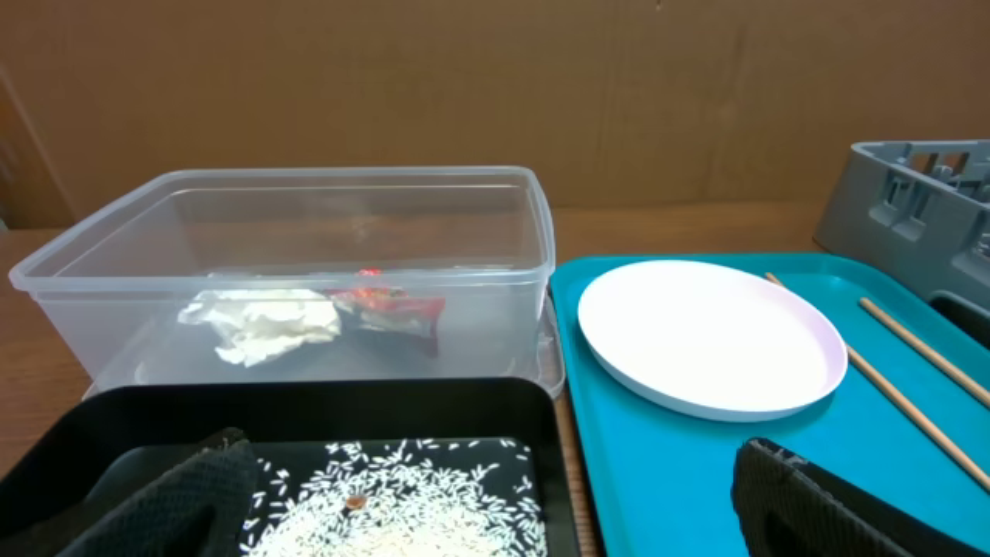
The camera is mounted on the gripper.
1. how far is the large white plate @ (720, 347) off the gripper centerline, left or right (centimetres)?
16.8 right
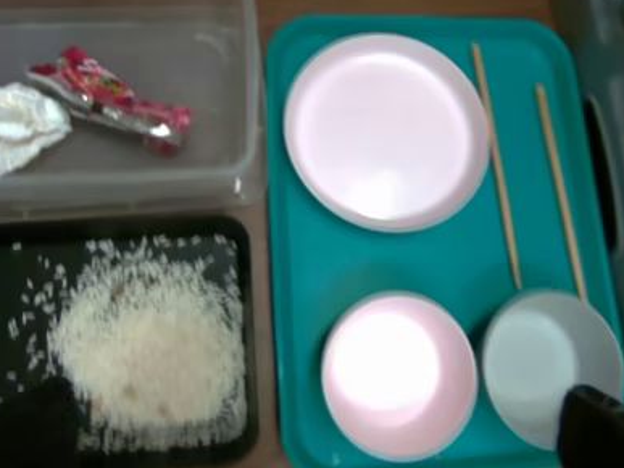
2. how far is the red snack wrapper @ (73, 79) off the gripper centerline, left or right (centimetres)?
20.7 left
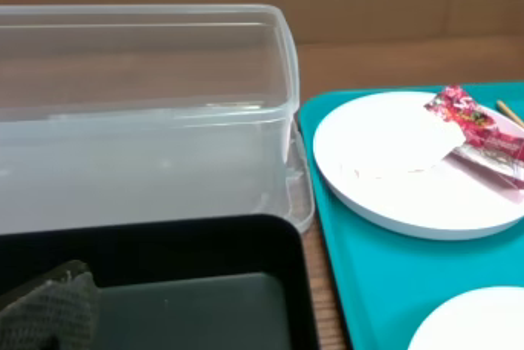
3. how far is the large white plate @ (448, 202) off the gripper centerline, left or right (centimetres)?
8.4 right
